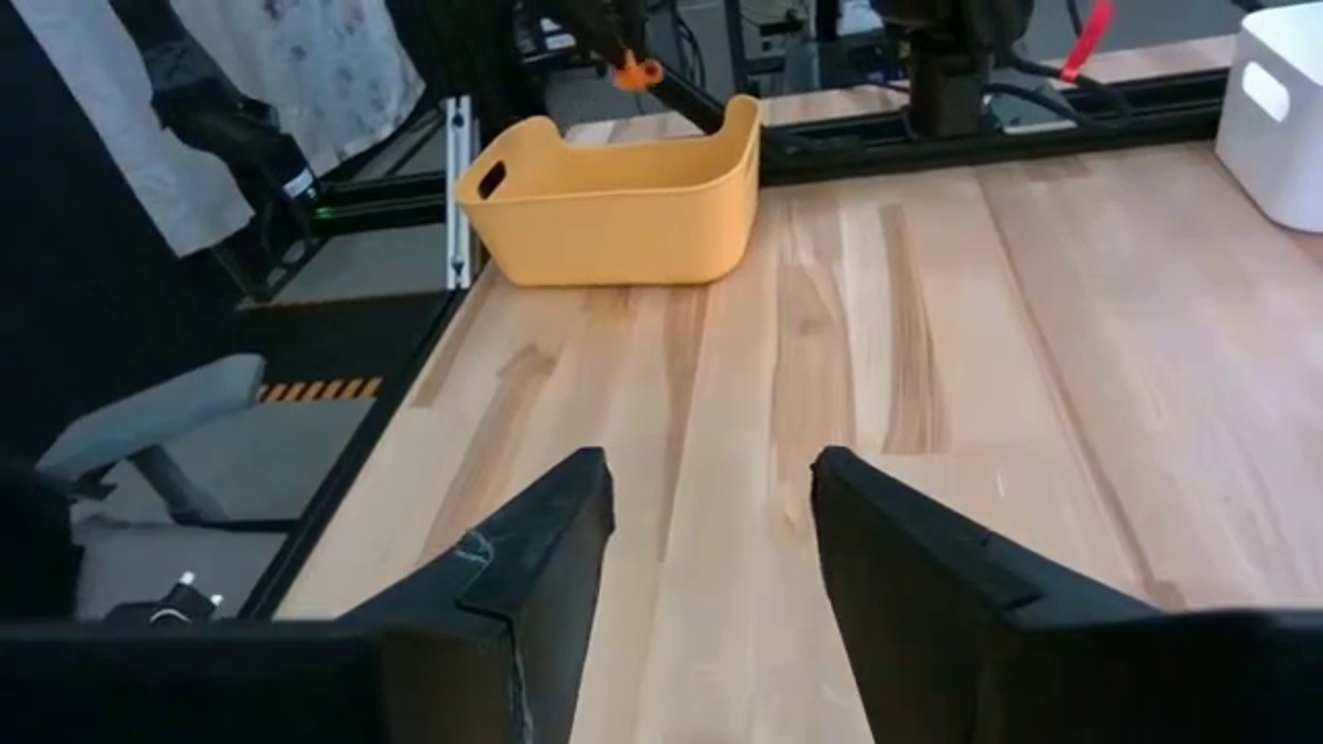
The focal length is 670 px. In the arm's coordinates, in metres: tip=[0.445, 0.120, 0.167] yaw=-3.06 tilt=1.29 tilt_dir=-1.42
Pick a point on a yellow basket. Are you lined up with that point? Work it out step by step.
Yellow basket: at (612, 213)
Going straight down, the gripper lands: below the image
Gap right in the image ≈ -0.059 m
Gap up in the image ≈ 0.319 m
Image right, in the arm's axes = (cos(yaw), sin(yaw)) = (cos(-3.06), sin(-3.06)) = (-0.997, -0.082)
Image up, in the arm's axes = (-sin(yaw), cos(yaw)) = (0.082, -0.997)
Move = gap right · image right + gap up · image up = -0.059 · (-0.997, -0.082) + 0.319 · (0.082, -0.997) = (0.085, -0.313) m
Target = tip + move = (0.445, 0.120) + (0.085, -0.313) = (0.530, -0.193) m
Length of the move = √(0.085² + (-0.313)²) = 0.324 m
Lined up (within 0.02 m)? 0.324 ≥ 0.02, so no
